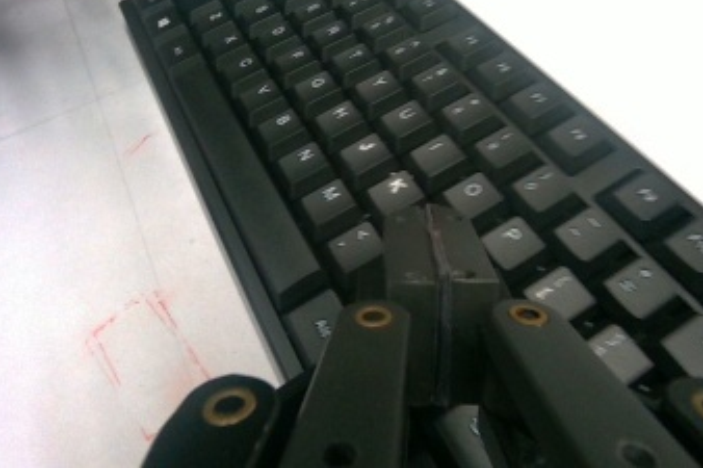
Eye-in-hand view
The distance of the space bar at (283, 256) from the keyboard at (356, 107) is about 0.06m.
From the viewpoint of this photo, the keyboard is 0.17m away.
